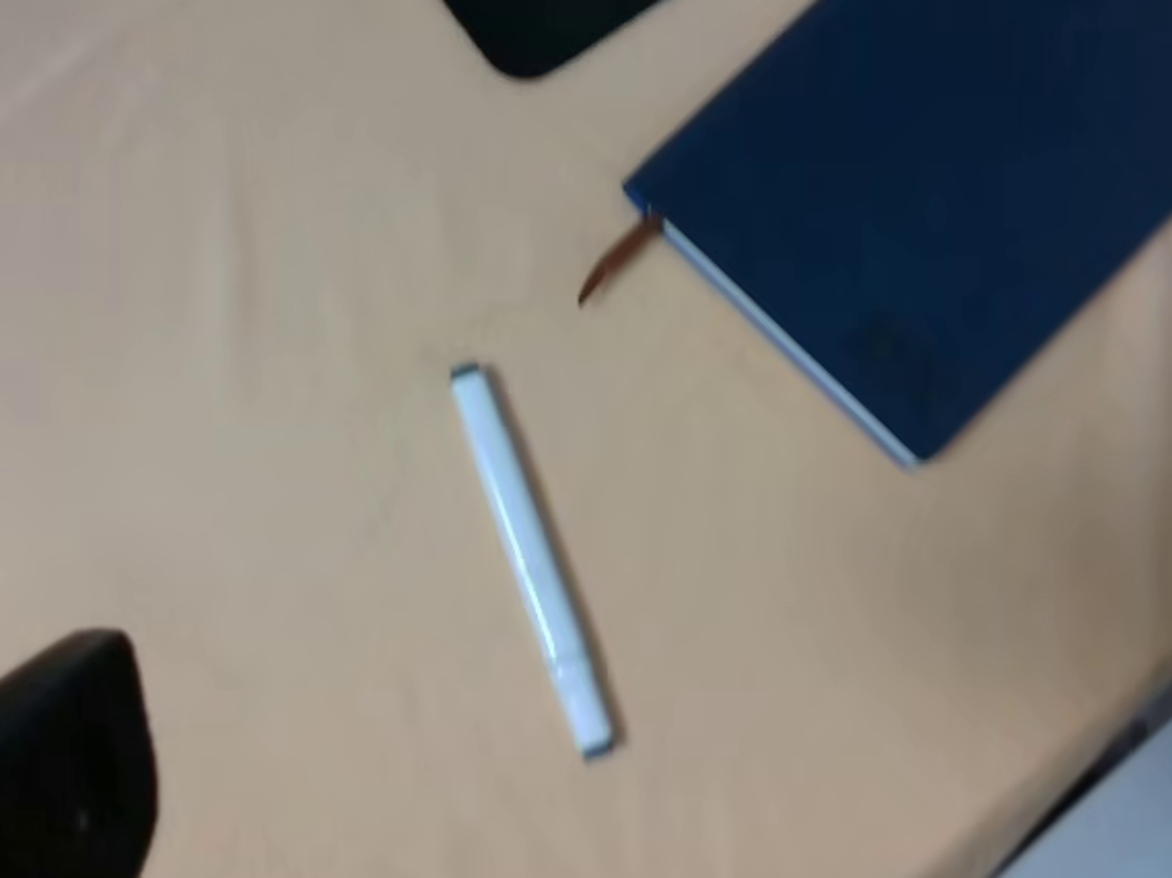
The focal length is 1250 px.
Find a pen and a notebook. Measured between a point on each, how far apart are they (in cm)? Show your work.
Pen: at (530, 555), depth ≈ 46.1 cm
Notebook: at (958, 167), depth ≈ 49.3 cm
Gap across the image ≈ 22.2 cm
Depth gap = 49.3 − 46.1 = 3.2 cm
Straight-line distance = √(gap across the image² + depth gap²) = √(22.2² + 3.2²) = 22.4 cm
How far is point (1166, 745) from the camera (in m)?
0.464
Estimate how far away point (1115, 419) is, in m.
0.484
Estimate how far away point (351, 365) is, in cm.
47.8
